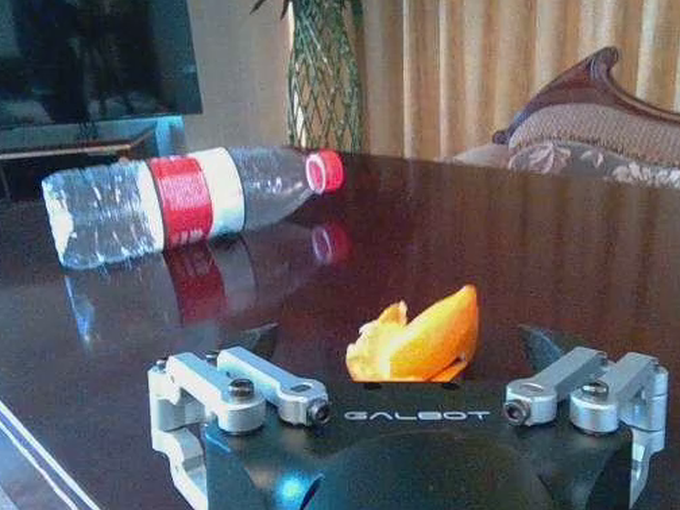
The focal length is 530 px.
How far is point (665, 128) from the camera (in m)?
1.452
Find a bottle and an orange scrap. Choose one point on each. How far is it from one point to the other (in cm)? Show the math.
Bottle: pixel (178, 201), depth: about 33.8 cm
Orange scrap: pixel (418, 342), depth: about 19.4 cm
Offset in the image plane: about 15.2 cm
Depth offset = 33.8 - 19.4 = 14.4 cm
Distance = sqrt(offset in the image plane^2 + depth offset^2) = sqrt(15.2^2 + 14.4^2) = 20.9 cm
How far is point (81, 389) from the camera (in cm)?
22.0
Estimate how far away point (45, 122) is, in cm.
210.5
